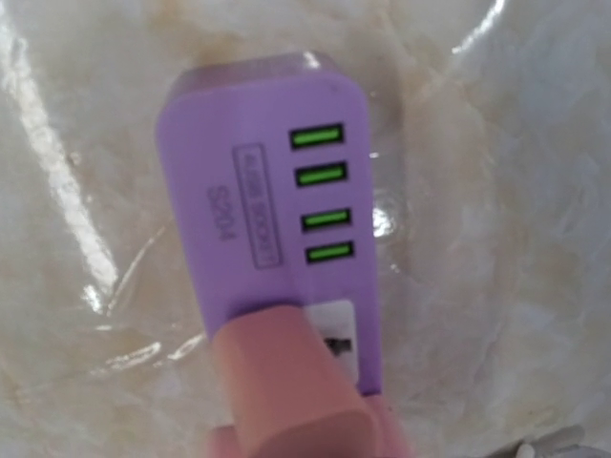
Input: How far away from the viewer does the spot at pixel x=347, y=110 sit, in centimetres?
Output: Close to 10.8 centimetres.
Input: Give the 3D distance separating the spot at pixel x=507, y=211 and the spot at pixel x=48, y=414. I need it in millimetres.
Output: About 192 millimetres apart.
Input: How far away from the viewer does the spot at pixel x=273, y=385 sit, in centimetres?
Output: I'd say 10.3 centimetres.
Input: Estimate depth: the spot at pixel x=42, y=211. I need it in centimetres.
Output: The spot at pixel x=42, y=211 sits about 13.8 centimetres away.
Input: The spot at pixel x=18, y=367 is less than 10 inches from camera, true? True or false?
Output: true
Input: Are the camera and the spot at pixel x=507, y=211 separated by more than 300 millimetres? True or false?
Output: false
